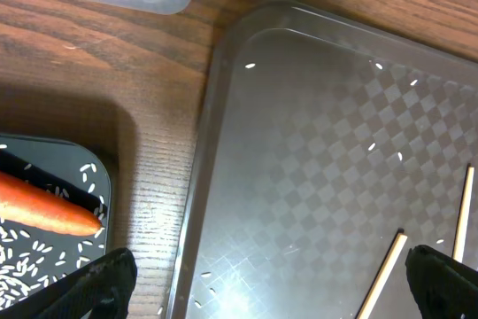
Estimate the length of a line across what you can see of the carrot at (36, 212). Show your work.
Actual size ≈ 2.1 cm
Opposite edges: (31, 225), (45, 193)
Size in pixels = √((45 - 31)² + (225 - 193)²) = 35 px
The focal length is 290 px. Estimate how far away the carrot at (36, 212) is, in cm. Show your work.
Distance = focal length · actual size / size in pixels = 290 · 2.1 / 35 = 17.4 cm
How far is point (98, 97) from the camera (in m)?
0.186
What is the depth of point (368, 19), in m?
0.216
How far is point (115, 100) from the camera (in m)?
0.188
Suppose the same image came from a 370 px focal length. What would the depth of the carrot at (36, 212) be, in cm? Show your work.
Distance = focal length · actual size / size in pixels = 370 · 2.1 / 35 = 22.2 cm
